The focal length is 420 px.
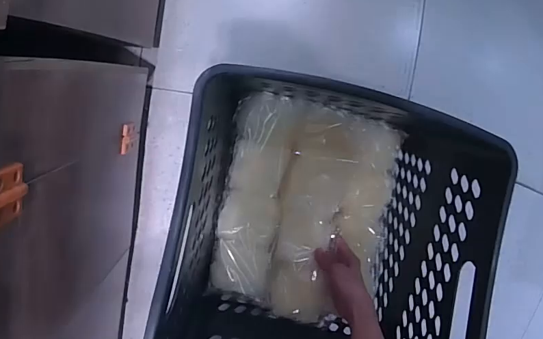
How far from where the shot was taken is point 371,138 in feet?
2.391

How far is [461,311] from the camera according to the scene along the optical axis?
0.474 meters

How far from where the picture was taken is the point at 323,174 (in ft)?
2.381

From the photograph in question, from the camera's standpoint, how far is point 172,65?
0.903 meters

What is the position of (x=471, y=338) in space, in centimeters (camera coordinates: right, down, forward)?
(25.0, 18.1, 43.5)

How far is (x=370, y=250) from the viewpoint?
0.796 meters

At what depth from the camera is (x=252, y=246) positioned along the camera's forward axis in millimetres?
703

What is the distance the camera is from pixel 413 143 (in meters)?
0.741

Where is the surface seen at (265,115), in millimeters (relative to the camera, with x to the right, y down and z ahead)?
(-8, -90, 698)

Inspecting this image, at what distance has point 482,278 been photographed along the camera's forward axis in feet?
1.480

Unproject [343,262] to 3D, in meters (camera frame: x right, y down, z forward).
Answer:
(0.113, 0.136, 0.630)

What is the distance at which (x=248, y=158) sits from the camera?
27.58 inches
